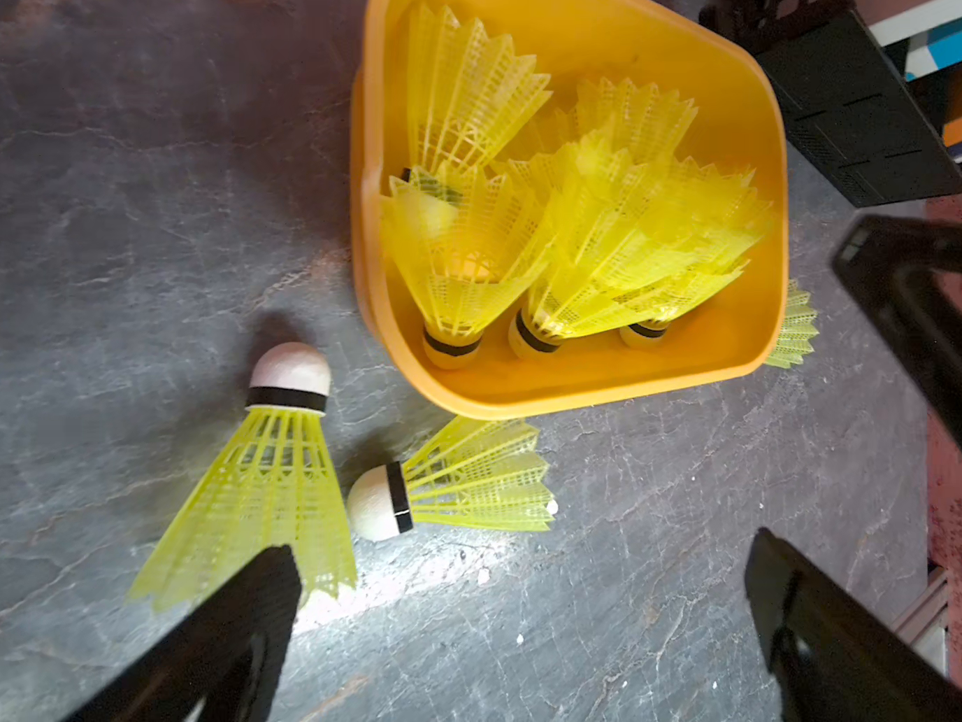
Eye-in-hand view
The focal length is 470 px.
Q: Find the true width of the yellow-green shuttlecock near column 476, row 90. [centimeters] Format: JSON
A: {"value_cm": 5.5}
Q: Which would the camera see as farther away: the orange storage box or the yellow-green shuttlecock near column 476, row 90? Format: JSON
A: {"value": "orange storage box"}
